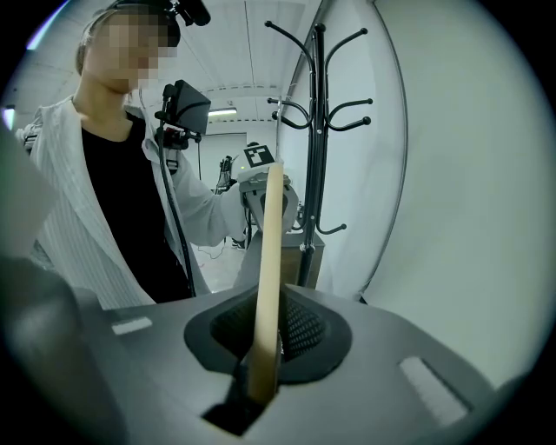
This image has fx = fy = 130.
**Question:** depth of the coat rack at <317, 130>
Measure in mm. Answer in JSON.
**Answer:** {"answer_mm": 308}

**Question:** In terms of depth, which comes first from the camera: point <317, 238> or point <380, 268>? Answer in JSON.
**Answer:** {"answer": "point <380, 268>"}

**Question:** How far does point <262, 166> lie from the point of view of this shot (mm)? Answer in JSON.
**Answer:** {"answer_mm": 251}

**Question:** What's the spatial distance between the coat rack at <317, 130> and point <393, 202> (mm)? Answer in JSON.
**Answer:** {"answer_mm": 418}

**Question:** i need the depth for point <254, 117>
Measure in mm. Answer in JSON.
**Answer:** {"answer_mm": 3334}

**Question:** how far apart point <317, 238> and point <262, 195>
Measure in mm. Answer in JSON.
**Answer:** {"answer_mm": 841}

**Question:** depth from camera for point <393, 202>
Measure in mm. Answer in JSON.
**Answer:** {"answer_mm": 427}

